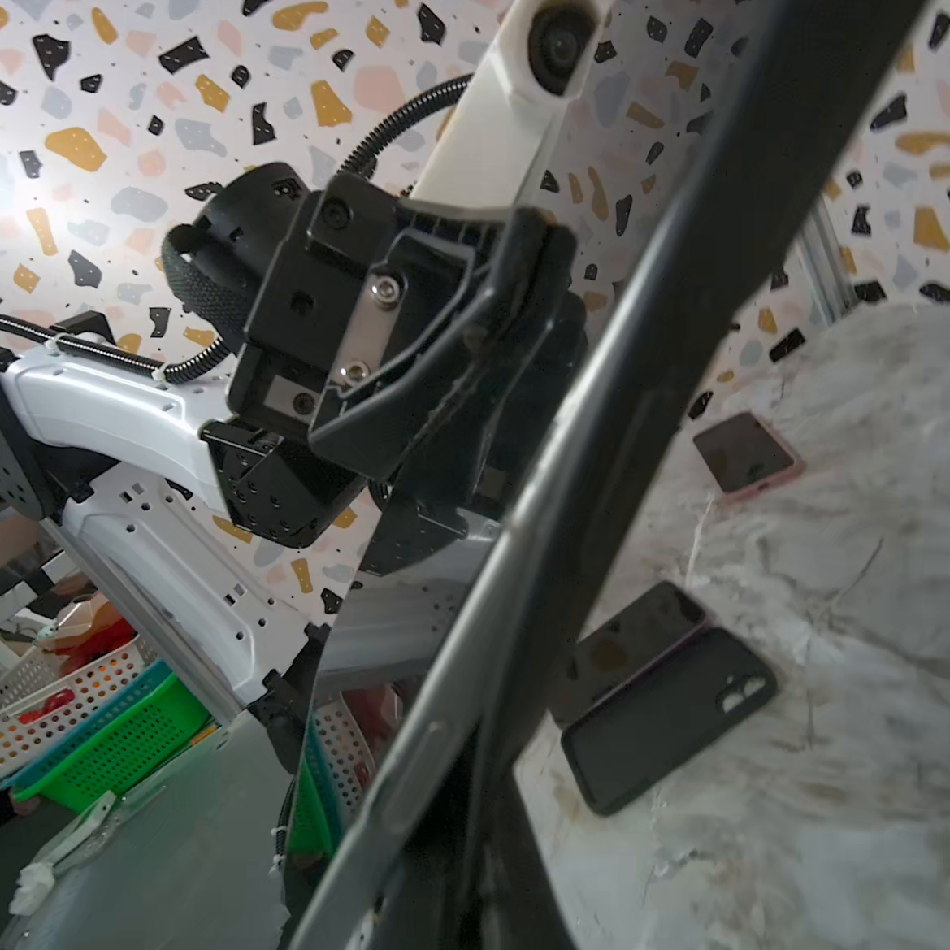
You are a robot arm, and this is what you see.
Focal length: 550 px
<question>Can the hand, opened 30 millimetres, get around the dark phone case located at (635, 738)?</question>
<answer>Nope.</answer>
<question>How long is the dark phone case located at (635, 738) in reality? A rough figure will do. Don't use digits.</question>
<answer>One hundred fifty-one millimetres.</answer>
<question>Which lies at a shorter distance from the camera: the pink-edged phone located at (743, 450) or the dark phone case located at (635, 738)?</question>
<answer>The dark phone case.</answer>
